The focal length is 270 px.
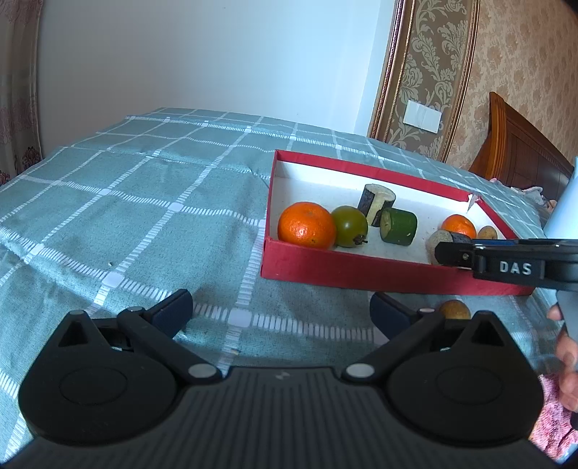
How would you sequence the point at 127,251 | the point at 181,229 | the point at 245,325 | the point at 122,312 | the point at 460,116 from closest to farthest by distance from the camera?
1. the point at 122,312
2. the point at 245,325
3. the point at 127,251
4. the point at 181,229
5. the point at 460,116

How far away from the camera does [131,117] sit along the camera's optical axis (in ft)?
1.67

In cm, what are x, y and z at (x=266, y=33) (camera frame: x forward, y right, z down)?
(68.5, -4.7, -61.3)

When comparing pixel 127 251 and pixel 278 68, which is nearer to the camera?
pixel 127 251

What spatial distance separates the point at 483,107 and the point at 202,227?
1.31 m

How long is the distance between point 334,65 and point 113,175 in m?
0.79

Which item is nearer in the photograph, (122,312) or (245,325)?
(122,312)

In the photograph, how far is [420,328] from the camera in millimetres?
80

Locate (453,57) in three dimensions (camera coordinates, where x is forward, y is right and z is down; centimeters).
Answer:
(70.1, 65.0, -64.2)

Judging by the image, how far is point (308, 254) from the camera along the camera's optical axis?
0.17 metres

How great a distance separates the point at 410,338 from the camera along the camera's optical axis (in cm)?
7.4

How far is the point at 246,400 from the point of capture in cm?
5.0

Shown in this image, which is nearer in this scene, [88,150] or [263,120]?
[88,150]

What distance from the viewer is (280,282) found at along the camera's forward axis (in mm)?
182

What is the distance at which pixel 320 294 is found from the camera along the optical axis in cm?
17.9

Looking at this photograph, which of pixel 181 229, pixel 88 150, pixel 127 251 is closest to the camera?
pixel 127 251

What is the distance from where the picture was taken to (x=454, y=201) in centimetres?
34.5

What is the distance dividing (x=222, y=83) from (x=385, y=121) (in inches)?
21.84

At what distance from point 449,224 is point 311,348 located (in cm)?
21.2

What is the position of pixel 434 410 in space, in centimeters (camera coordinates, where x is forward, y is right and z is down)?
(4.1, 3.3, 3.9)

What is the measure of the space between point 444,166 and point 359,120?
1.257 ft

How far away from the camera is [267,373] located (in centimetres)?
6.0

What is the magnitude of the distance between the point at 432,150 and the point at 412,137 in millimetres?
129
